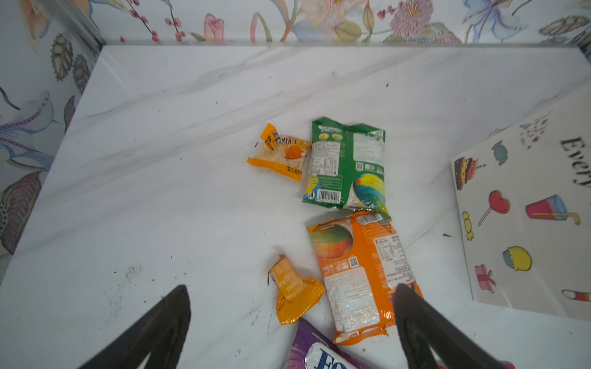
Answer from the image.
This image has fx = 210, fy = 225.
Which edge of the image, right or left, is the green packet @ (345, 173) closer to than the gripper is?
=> right
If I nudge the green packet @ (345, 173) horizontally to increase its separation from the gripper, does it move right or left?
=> right
